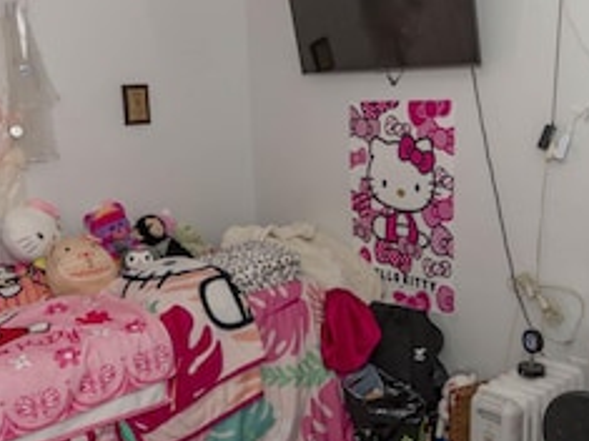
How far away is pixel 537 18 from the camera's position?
239 cm

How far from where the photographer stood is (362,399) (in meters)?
2.75

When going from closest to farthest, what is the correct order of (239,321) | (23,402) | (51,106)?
(23,402) → (239,321) → (51,106)

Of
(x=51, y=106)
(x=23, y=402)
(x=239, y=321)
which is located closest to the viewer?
(x=23, y=402)

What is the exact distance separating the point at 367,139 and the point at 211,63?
930 mm

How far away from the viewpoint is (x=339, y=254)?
10.4 feet

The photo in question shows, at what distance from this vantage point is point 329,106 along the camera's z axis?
3188 millimetres

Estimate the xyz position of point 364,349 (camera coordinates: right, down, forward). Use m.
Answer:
(0.28, 0.51, 2.78)

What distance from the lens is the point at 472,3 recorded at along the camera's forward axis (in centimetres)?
238

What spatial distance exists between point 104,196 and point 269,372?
1.15 m

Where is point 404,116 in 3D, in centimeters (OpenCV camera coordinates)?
(45, -42, 286)

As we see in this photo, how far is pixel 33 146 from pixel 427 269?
166cm

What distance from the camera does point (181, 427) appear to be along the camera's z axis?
2.37 metres

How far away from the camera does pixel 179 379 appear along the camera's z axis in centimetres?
235

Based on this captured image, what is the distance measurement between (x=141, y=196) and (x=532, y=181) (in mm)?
1749

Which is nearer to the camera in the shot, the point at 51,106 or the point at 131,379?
the point at 131,379

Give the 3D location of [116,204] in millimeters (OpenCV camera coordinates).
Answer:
(-745, -66, 3106)

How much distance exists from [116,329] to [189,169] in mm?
1341

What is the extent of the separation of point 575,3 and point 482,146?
0.59m

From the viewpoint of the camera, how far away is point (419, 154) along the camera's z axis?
2830mm

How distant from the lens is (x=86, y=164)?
3132 mm

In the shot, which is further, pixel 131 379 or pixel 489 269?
pixel 489 269
